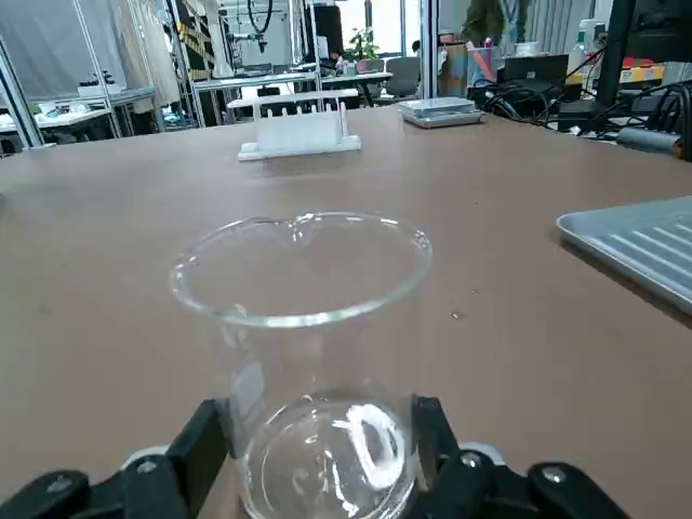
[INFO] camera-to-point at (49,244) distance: 445 mm.
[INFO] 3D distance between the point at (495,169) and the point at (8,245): 586 mm.
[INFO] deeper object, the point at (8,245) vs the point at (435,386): The point at (8,245).
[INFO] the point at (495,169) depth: 557 mm.
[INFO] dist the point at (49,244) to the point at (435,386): 441 mm.
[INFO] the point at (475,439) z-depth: 178 mm.
